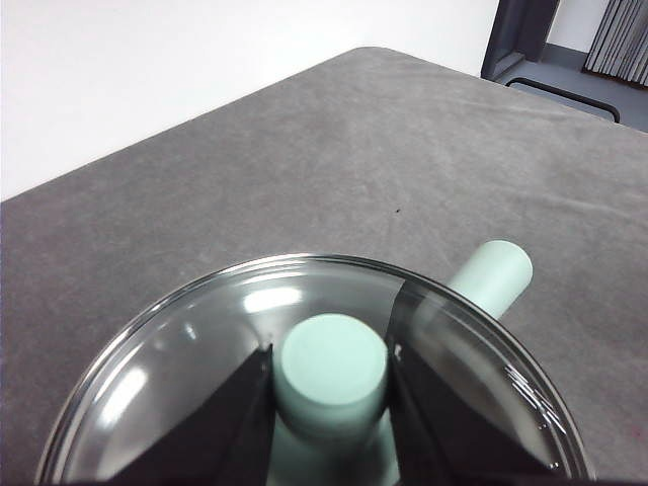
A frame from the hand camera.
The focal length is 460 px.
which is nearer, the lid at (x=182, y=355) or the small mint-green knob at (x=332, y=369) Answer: small mint-green knob
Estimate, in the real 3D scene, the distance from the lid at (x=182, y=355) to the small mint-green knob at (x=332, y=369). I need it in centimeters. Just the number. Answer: 8.5
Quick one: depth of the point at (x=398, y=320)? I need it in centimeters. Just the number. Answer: 19.0
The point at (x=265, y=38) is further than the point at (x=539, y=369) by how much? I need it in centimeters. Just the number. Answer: 44.2
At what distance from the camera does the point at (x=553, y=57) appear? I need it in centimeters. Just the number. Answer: 285.3
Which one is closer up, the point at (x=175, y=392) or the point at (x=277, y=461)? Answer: point at (x=277, y=461)
